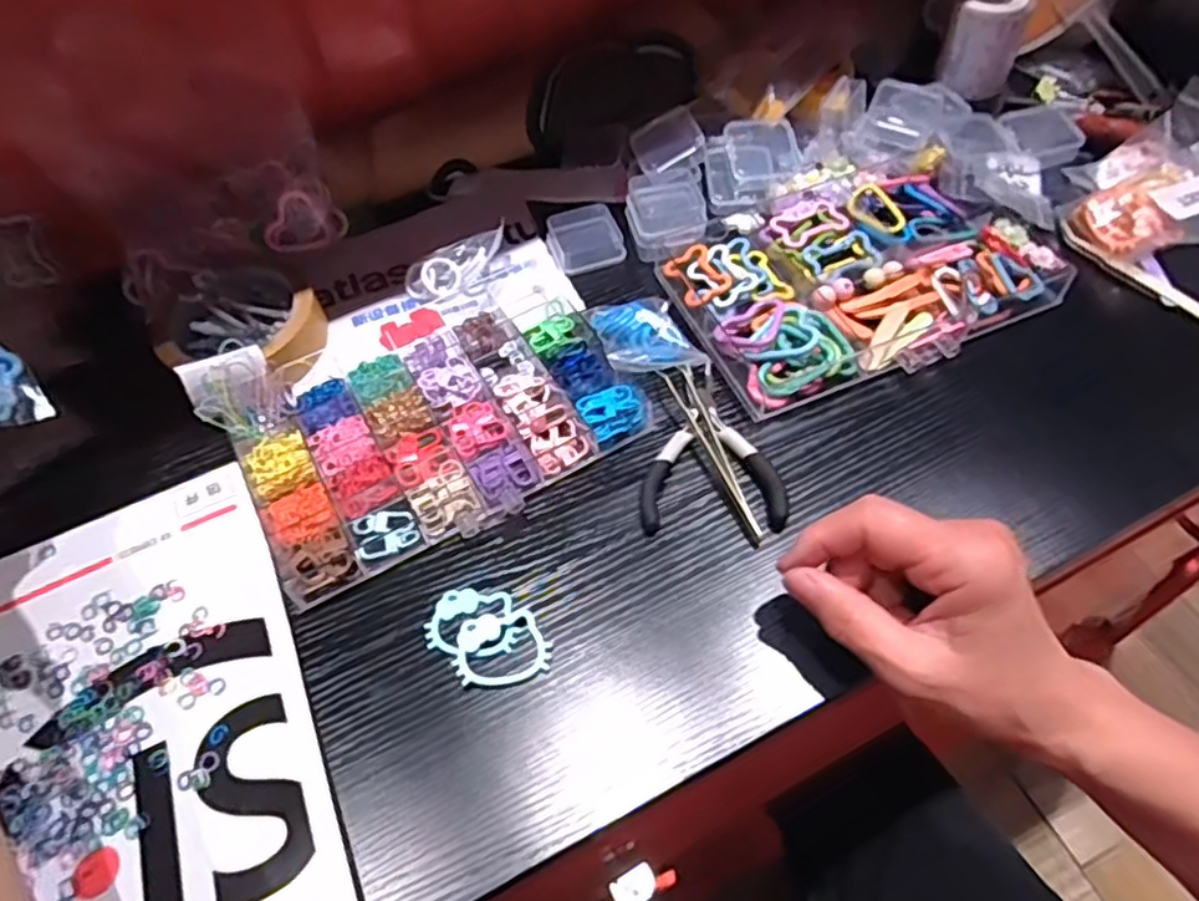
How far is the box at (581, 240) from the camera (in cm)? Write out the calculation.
Opposite edges: (548, 249), (621, 230)
Actual size across the view ~ 5.0 cm
Apparent size = sqrt((621 - 548)**2 + (249 - 230)**2) = 75 px
Focal length ~ 760 px
Distance from the camera = focal length * actual size / apparent size = 760 * 5.0 / 75 = 50.7 cm
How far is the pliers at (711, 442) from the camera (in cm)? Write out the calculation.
Opposite edges: (658, 373), (658, 531)
Actual size across the view ~ 8.6 cm
Apparent size = 531 - 373 = 158 px
Distance from the camera = focal length * actual size / apparent size = 760 * 8.6 / 158 = 41.4 cm
